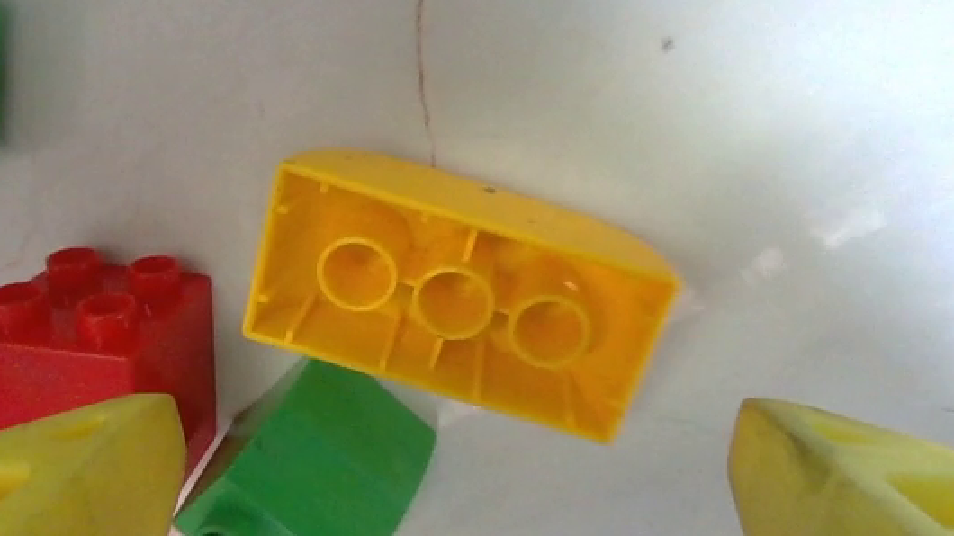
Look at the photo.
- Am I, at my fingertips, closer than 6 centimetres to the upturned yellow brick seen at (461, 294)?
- Yes
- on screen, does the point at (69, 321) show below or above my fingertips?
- Above
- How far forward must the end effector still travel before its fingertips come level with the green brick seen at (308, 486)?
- ~0.018 metres
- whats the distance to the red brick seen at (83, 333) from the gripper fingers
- ~0.066 metres
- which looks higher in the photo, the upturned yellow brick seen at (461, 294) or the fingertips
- The upturned yellow brick seen at (461, 294)
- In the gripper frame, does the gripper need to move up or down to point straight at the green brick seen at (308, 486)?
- Down
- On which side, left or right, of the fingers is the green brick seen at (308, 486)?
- Left
